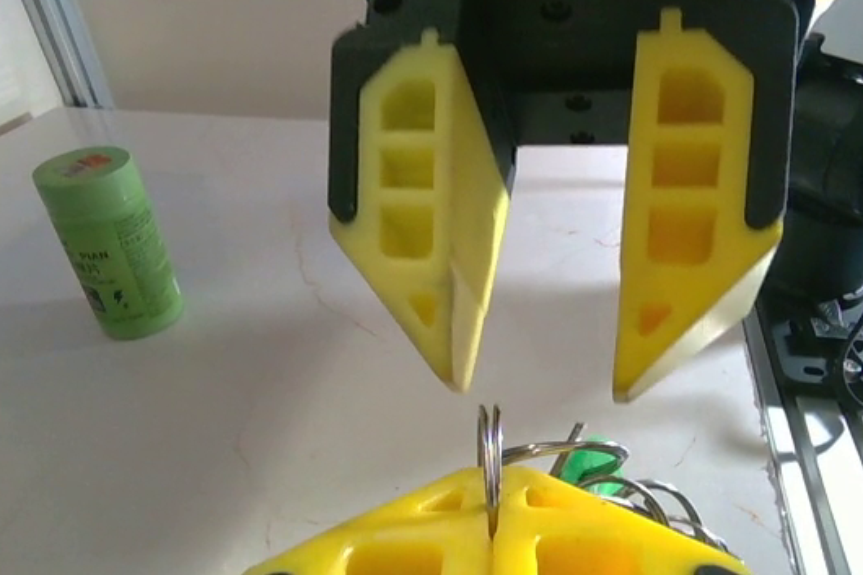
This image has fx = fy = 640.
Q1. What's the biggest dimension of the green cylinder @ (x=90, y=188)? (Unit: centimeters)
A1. 11.3

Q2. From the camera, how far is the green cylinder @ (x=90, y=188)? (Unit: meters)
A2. 0.335

